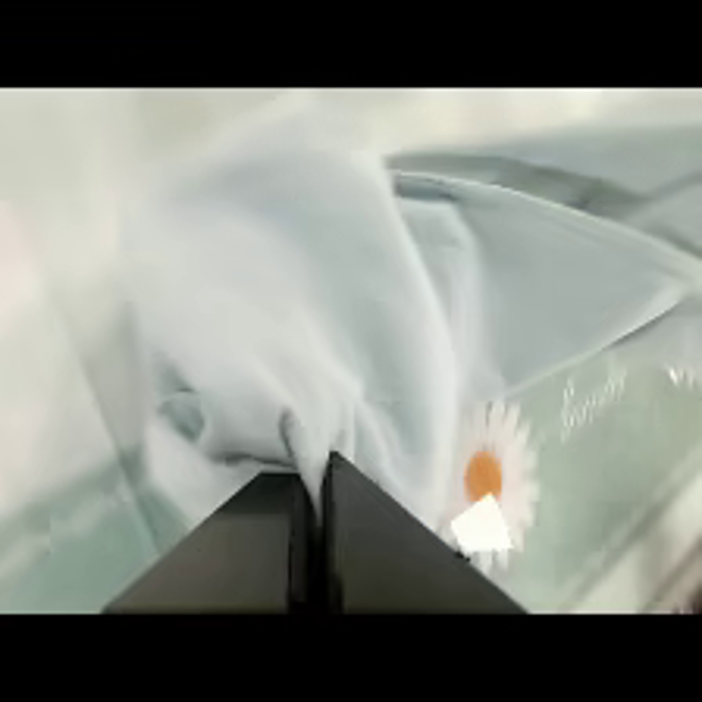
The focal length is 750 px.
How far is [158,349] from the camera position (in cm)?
36.8

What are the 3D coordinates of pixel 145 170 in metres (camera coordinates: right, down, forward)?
(-0.088, -0.093, 0.364)

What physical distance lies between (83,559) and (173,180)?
0.19m

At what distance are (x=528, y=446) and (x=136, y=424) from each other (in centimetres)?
29.3

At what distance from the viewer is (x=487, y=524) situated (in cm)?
50.8

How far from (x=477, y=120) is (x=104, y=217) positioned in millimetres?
279

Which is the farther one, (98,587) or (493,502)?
(493,502)

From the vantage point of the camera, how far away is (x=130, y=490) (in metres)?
0.37

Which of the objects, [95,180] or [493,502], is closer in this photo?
[95,180]

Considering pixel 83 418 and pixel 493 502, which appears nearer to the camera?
pixel 83 418

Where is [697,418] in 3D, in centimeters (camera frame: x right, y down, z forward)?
(32.9, 4.9, 67.0)

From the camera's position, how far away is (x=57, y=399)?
349 millimetres

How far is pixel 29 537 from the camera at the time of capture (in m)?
0.34

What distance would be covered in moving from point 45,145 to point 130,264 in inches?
2.54

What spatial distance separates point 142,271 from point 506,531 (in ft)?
1.01

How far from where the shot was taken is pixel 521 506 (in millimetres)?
529

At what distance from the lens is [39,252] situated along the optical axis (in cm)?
33.8

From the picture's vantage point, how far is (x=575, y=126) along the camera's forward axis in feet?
1.89

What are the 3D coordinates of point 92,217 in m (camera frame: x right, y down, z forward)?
(-0.109, -0.068, 0.351)

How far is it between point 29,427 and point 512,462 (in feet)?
1.07

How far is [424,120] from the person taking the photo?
0.48 meters
